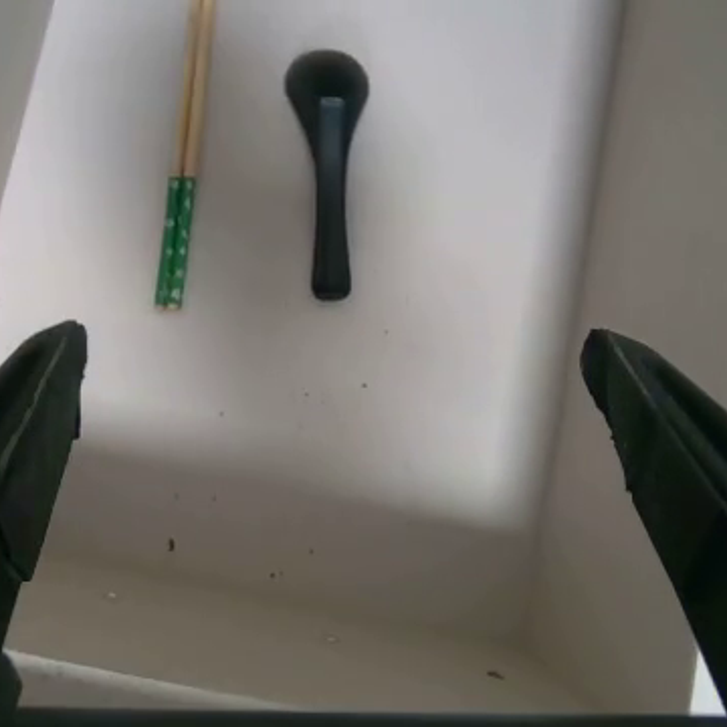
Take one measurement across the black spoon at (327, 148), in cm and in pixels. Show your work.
Physical span ≈ 13.8 cm
Opposite edges: (327, 51), (327, 299)
Span in pixels = 299 - 51 = 248 px
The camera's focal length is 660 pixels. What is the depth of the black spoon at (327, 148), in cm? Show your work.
Distance from the camera = focal length × physical span / span in pixels = 660 × 13.8 / 248 = 36.7 cm
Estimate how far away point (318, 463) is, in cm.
35.4
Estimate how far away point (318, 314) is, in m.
0.37
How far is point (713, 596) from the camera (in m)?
0.09
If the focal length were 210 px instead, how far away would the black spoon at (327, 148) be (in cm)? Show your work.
Distance from the camera = focal length × physical span / span in pixels = 210 × 13.8 / 248 = 11.7 cm
